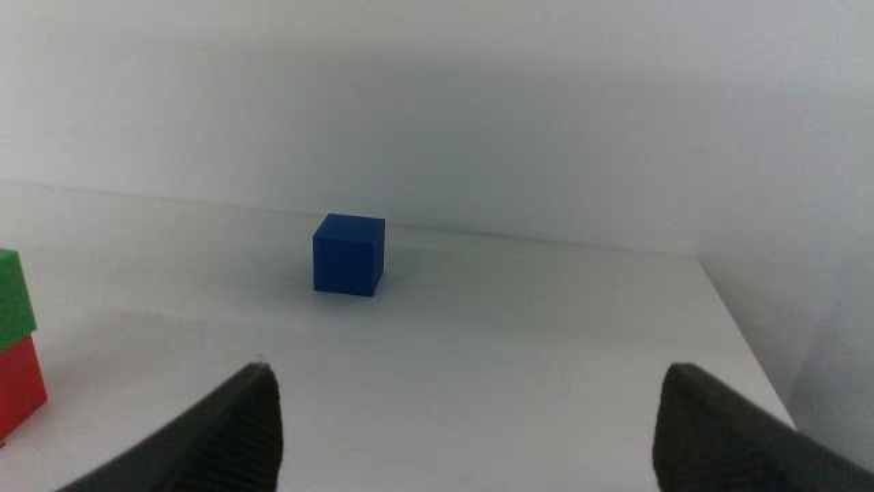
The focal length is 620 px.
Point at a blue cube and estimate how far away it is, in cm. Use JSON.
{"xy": [350, 237], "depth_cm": 50.1}
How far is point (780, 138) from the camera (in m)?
0.588
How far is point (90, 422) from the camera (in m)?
0.361
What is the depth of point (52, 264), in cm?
53.2
